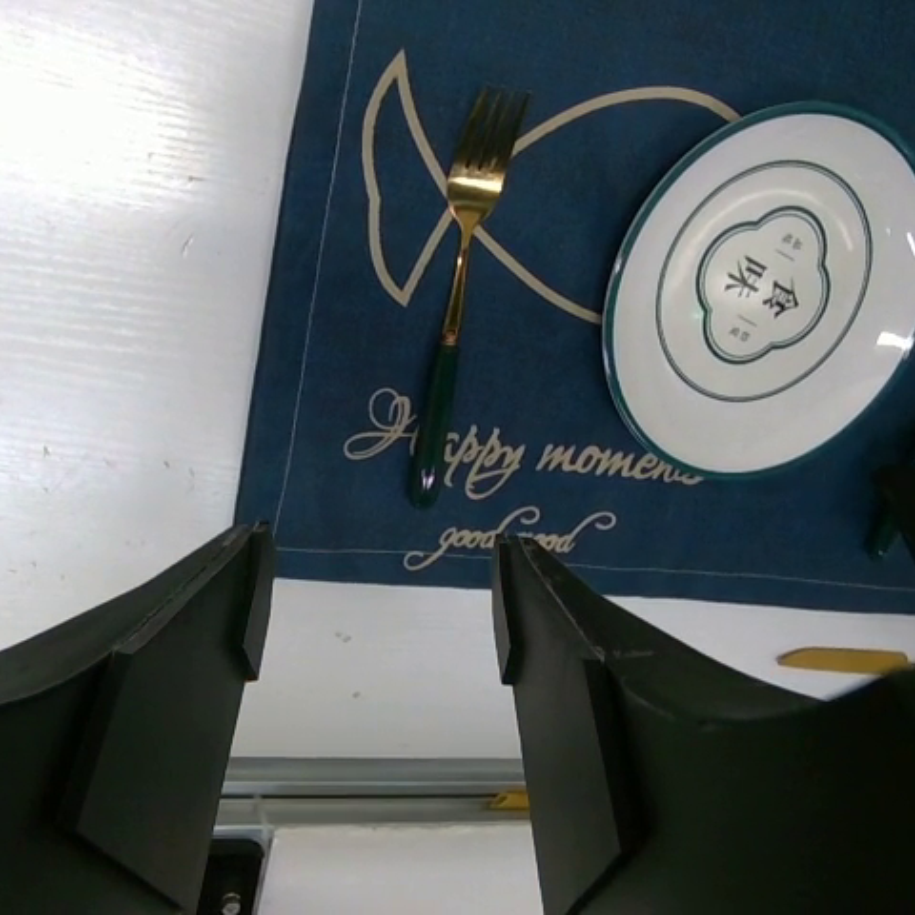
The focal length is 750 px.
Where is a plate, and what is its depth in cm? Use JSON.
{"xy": [771, 290], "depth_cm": 36.9}
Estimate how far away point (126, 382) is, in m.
0.32
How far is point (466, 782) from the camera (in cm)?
46.3
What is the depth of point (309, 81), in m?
0.29
